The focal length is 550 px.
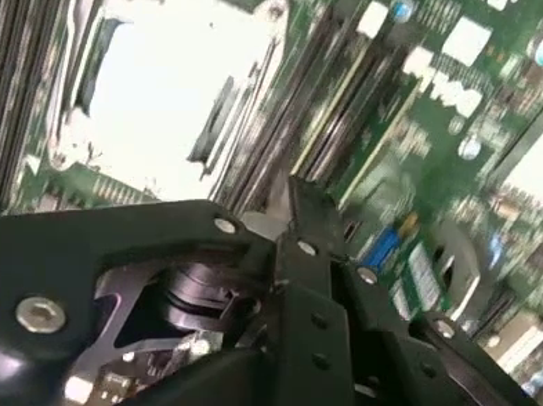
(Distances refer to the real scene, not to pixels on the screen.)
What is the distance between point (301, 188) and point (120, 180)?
0.10 m

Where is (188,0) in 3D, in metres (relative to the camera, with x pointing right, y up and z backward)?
(-0.029, 0.071, -0.198)

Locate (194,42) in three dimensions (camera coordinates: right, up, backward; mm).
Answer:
(-28, 58, -203)

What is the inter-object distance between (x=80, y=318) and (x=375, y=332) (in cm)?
5.7

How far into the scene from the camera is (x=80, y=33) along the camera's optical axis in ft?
0.67

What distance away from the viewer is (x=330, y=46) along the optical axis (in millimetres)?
206

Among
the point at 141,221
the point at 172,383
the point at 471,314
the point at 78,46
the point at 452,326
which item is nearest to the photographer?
the point at 172,383

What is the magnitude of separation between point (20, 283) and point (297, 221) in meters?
0.08

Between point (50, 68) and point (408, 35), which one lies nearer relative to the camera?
point (408, 35)

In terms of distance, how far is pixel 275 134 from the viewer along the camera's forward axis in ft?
0.73

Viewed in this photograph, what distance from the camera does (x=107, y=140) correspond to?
0.22 metres

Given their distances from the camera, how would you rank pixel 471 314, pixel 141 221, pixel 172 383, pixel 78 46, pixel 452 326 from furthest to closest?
pixel 78 46 → pixel 471 314 → pixel 452 326 → pixel 141 221 → pixel 172 383

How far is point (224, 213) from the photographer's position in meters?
0.12

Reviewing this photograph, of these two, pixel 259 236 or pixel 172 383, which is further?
pixel 259 236

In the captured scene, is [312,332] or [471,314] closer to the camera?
[312,332]

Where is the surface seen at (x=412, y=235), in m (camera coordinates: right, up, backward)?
(0.057, -0.013, -0.223)

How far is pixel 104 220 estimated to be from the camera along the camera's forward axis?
3.92 inches

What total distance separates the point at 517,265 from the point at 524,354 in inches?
1.72

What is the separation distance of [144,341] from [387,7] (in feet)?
0.49

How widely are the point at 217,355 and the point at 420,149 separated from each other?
16.1cm

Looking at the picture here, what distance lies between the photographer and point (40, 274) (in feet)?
0.26

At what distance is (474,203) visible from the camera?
235mm

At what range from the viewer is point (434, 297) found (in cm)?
18.5
